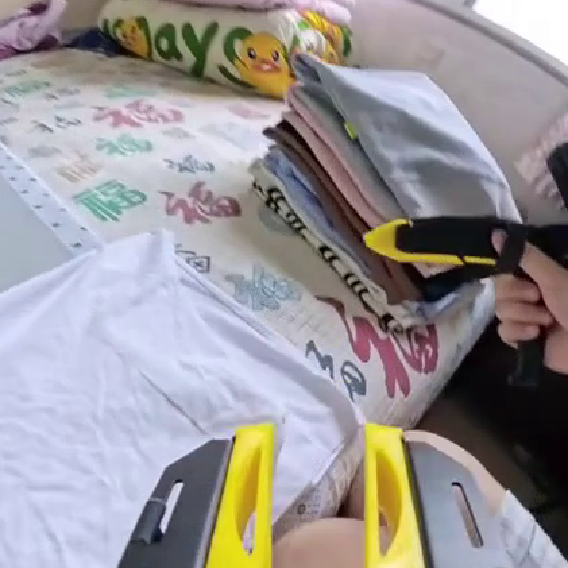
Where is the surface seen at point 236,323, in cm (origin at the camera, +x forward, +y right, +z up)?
(46.0, -5.7, -4.6)

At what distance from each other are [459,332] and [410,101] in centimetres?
43.1

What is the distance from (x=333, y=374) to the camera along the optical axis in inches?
17.31

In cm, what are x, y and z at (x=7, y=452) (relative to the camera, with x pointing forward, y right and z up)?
(25.3, -24.1, -12.0)

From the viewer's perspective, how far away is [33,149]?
0.695 m

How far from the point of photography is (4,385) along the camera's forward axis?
0.970ft

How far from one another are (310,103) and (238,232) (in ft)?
0.906

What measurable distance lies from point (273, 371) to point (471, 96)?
1515mm

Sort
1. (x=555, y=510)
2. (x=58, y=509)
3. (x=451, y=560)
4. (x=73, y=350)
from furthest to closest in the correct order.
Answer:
(x=555, y=510)
(x=73, y=350)
(x=58, y=509)
(x=451, y=560)

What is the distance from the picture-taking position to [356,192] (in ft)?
1.996

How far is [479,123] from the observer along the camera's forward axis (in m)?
1.390

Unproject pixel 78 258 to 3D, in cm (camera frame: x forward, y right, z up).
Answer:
(46.5, -26.2, 4.8)

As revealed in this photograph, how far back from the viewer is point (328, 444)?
0.358 m

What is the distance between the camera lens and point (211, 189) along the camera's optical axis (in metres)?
0.689

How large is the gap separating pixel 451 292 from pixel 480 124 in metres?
1.162

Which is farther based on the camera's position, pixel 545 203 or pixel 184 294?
pixel 545 203

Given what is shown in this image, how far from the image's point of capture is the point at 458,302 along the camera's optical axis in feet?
2.056

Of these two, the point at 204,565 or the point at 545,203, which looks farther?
the point at 545,203

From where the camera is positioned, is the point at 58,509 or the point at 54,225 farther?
the point at 54,225

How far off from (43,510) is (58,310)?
0.217 metres

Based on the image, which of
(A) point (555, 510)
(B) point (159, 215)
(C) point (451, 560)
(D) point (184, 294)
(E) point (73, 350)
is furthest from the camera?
(A) point (555, 510)

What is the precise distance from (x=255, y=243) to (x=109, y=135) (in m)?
0.470

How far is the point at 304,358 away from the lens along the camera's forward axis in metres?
0.442
